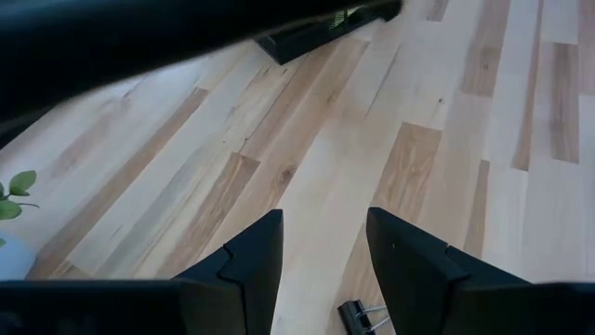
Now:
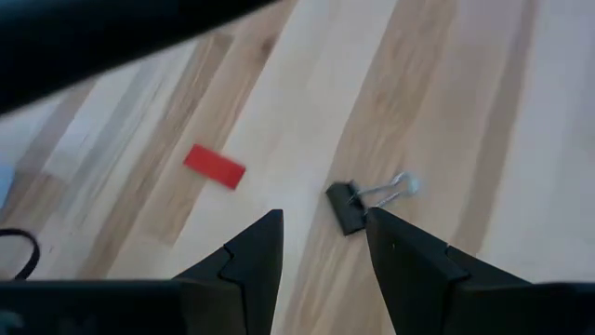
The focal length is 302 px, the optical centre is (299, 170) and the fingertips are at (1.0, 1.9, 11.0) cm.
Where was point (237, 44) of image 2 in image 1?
[262, 168]
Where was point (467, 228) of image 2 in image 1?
out of view
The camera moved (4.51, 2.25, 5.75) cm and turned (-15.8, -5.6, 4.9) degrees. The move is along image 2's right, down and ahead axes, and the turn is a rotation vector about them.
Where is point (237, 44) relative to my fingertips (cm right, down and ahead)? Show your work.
In image 1: (262, 168)
Lens distortion: small
Corrected for the turn = (262, 168) rotated by (15.8, 5.6, -4.9) degrees = (287, 85)
Disparity in x = 287 - 237 = 50 px
Pixels from centre = 287 - 299 = -12 px
Depth = (focal length · move right - pixels from centre · move ahead) / disparity = (302 · 4.51 - (-12) · 5.75) / 50 = (1362.02 - (-69)) / 50 = 1431.02 / 50 = 28.6 cm
Right of the camera ≈ -5.9 cm
Down from the camera ≈ -12.1 cm
From the fingertips = (right, down, depth) - fingertips = (-5.9, -12.1, 28.6) - (1.0, 1.9, 11.0) = (-6.9, -14.0, 17.6) cm
Between the fingers? no
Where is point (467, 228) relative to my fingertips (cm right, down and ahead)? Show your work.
In image 1: out of view, so can't triangulate
Depth by eye ≈ 18.6 cm
Right of the camera = (x - centre x) · depth / focal length = (467 - 299) · 18.6 / 302 = 10.3 cm
Down from the camera = (y - centre y) · depth / focal length = (228 - 170) · 18.6 / 302 = 3.6 cm
From the fingertips = (right, down, depth) - fingertips = (10.3, 3.6, 18.6) - (1.0, 1.9, 11.0) = (9.3, 1.7, 7.6) cm
Between the fingers? no
